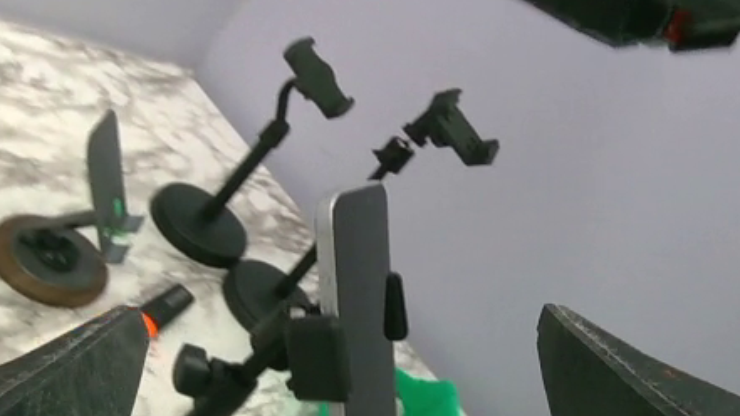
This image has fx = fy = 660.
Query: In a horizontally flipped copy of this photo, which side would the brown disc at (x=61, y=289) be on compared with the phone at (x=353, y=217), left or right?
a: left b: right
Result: b
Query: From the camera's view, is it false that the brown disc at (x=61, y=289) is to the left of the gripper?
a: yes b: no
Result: b
